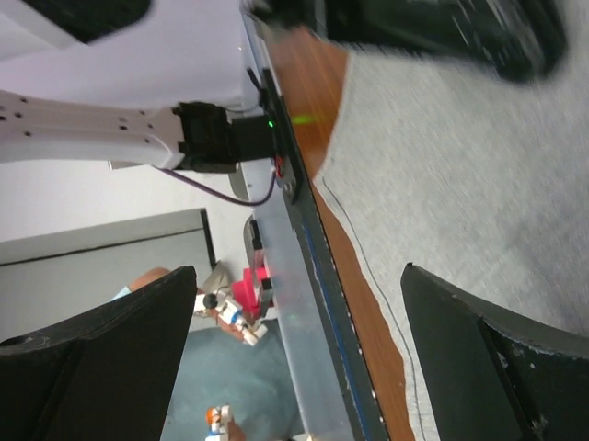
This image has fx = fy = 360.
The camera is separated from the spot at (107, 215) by 246.9 cm.
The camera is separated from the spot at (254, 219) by 101.0 cm.
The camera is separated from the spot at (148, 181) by 258.0 cm.
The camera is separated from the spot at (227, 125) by 48.3 cm.
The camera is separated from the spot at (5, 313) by 227.3 cm.
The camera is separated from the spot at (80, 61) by 63.8 cm.
